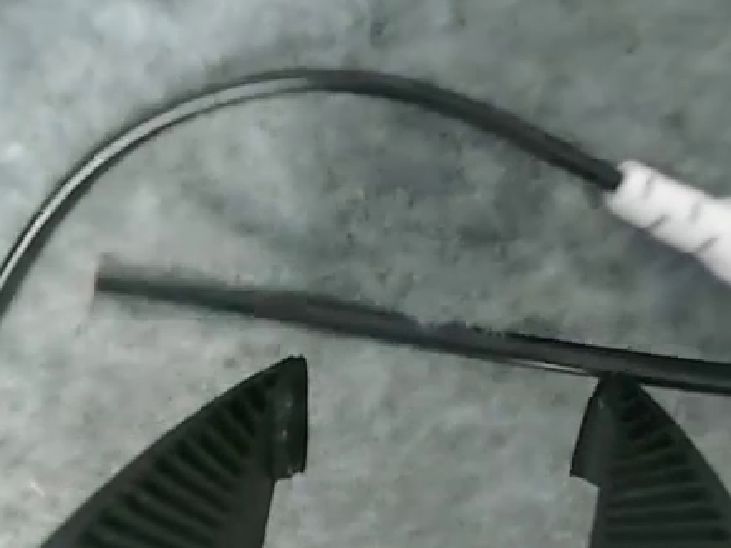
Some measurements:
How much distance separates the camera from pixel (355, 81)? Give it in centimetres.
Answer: Depth: 11.3 cm.
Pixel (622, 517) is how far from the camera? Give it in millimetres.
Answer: It's 91 mm away.
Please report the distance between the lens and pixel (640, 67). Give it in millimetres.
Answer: 111 mm.
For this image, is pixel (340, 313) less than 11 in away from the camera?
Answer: Yes.
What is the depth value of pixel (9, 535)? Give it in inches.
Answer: Maybe 6.0 in.
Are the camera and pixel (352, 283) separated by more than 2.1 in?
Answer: Yes.
